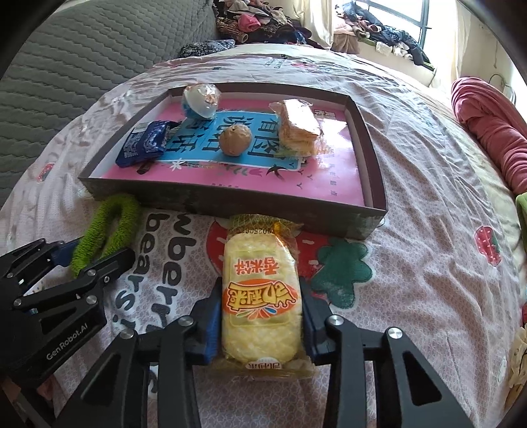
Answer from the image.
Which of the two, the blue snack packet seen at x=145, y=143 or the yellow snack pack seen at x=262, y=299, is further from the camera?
The blue snack packet
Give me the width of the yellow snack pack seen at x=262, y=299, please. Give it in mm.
About 38 millimeters
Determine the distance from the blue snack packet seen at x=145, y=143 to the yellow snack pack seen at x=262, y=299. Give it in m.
About 0.206 meters
